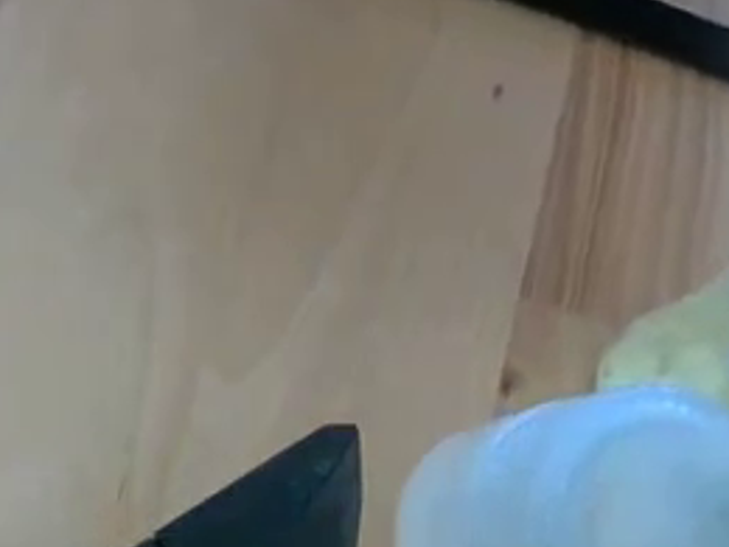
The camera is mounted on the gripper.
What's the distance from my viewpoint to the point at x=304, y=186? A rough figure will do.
About 16 centimetres.
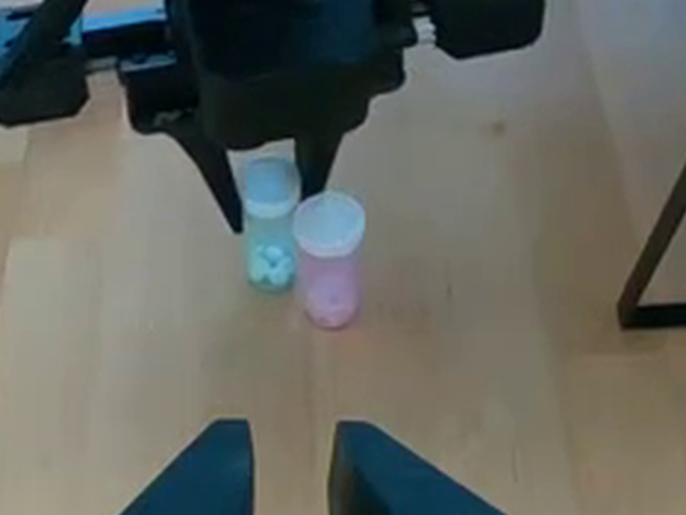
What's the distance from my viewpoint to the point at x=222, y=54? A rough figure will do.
About 26 centimetres.
